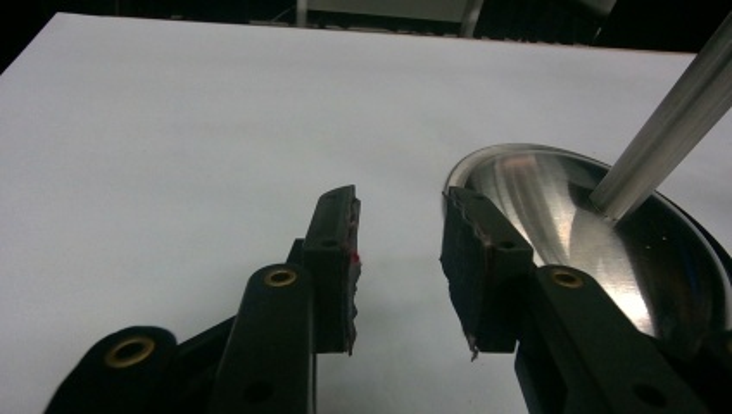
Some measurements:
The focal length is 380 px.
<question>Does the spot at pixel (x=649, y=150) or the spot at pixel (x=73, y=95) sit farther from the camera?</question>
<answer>the spot at pixel (x=73, y=95)</answer>
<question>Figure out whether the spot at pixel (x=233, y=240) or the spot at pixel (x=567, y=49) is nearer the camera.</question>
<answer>the spot at pixel (x=233, y=240)</answer>
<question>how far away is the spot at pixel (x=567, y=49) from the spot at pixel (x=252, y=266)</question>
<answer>410 mm</answer>
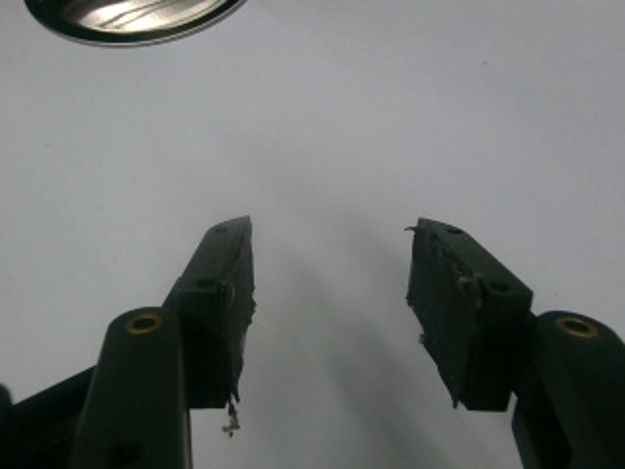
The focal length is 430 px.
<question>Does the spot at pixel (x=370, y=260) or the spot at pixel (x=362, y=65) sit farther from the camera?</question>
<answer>the spot at pixel (x=362, y=65)</answer>
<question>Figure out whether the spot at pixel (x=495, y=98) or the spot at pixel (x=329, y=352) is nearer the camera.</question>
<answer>the spot at pixel (x=329, y=352)</answer>
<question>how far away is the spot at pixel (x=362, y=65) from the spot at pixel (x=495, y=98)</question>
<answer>68 mm</answer>
